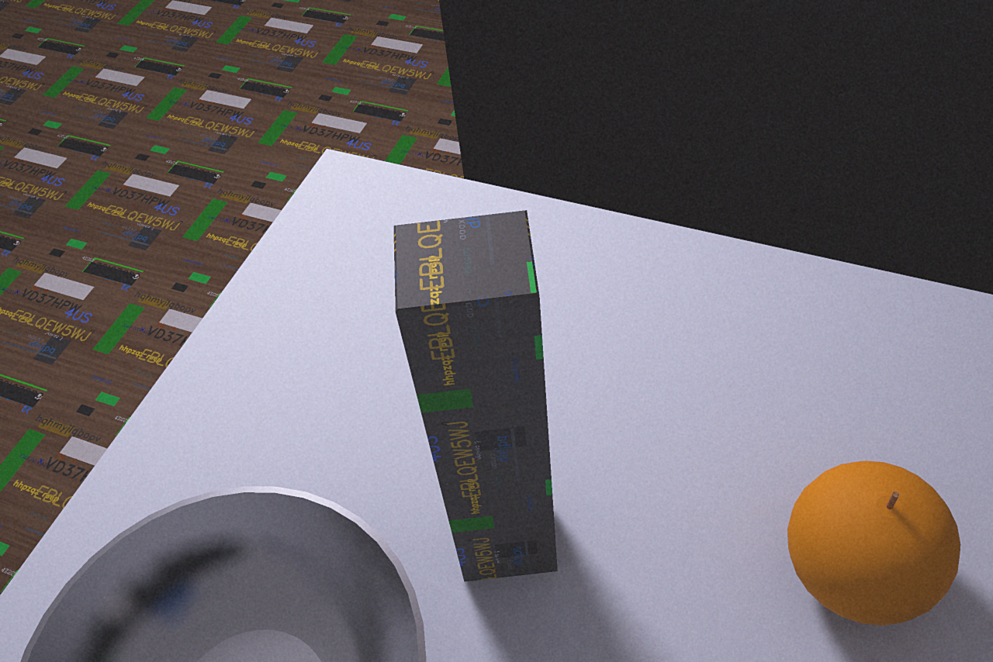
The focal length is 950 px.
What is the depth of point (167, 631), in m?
0.425
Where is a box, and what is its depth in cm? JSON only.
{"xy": [481, 384], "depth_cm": 31.8}
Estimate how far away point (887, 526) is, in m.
0.375
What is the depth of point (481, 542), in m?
0.409
